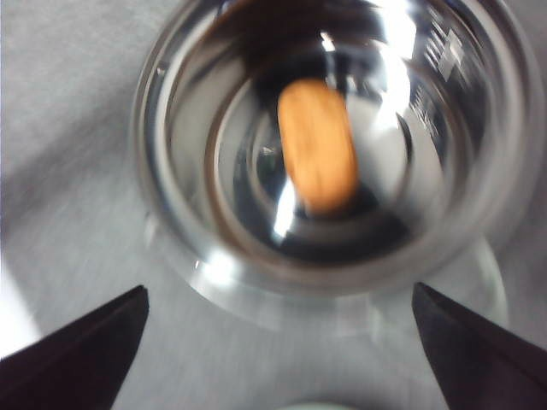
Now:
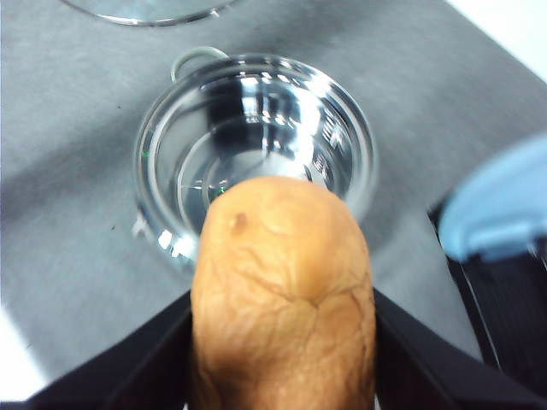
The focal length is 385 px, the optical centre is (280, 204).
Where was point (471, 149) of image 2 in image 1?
out of view
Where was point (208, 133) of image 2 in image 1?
[243, 78]
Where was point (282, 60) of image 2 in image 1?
out of view
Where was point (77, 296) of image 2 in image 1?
hidden
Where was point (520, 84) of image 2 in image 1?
out of view
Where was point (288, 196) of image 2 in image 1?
moved
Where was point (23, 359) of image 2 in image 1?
hidden
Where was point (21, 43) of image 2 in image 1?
out of view
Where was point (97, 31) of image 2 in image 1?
out of view
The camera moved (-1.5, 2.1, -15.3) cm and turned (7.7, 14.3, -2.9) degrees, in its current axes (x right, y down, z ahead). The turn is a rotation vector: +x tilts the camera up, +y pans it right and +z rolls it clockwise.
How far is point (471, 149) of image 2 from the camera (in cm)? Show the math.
Same point in image 1: out of view, so can't triangulate
Depth by eye ≈ 54.6 cm
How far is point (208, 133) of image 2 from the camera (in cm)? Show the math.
Same point in image 1: (243, 78)
Lens distortion: small
With the camera's turn undone = (243, 78) rotated by (-7.7, -14.3, 2.9) degrees = (150, 124)
Disparity in x = 150 − 208 = -58 px
Pixels from centre = 150 − 280 = -130 px
Depth = (focal length × move right − pixels from centre × move ahead) / disparity = (385 × (-1.5) − (-130) × (-15.3)) / (-58) = (-577.5 − 1989) / (-58) = -2566.5 / (-58) = 44.2 cm
